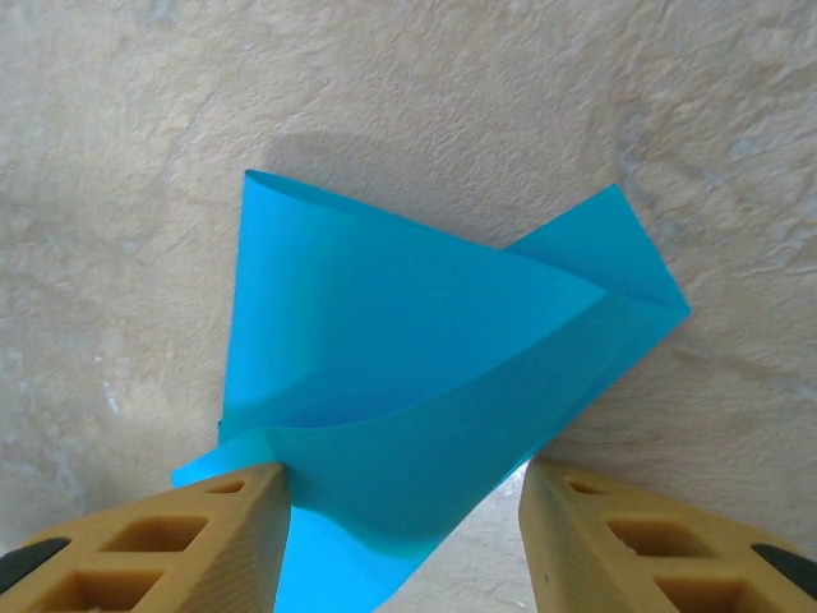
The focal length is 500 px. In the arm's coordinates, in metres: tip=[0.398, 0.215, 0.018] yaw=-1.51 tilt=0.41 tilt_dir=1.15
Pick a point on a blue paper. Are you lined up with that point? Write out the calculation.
Blue paper: pixel (410, 358)
Going straight down, the gripper lands at: (409, 484)
Offset right in the image: about -0.002 m
Offset up in the image: about 0.024 m
Image right, in the arm's axes = (cos(yaw), sin(yaw)) = (cos(-1.51), sin(-1.51)) = (0.061, -0.998)
Image up, in the arm's axes = (-sin(yaw), cos(yaw)) = (0.998, 0.061)
Move = offset right * image right + offset up * image up = -0.002 * (0.061, -0.998) + 0.024 * (0.998, 0.061) = (0.024, 0.003) m
New position = tip + move = (0.398, 0.215) + (0.024, 0.003) = (0.422, 0.218) m
Distance to move = sqrt(0.024^2 + 0.003^2) = 0.024 m
Lined up (within 0.02 m)? 0.024 >= 0.02, so no
